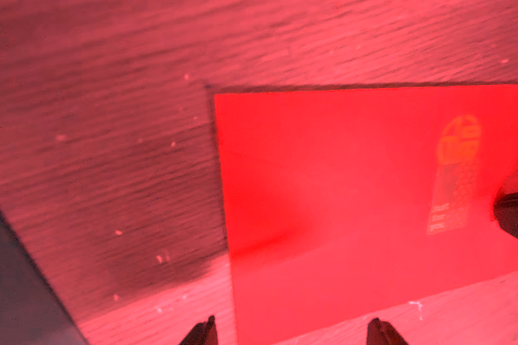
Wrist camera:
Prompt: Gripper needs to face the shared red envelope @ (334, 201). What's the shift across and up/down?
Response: right 0.021m, up 0.028m

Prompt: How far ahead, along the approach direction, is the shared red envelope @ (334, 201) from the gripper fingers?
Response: roughly 0.041m

